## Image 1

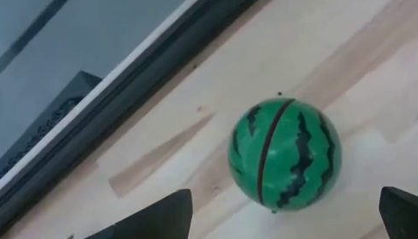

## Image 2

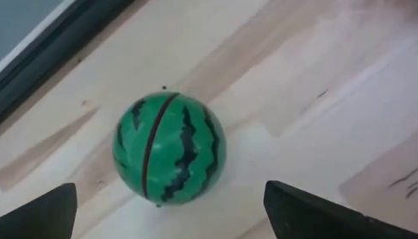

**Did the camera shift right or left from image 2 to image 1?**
left

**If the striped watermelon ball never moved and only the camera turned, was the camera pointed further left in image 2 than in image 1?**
no

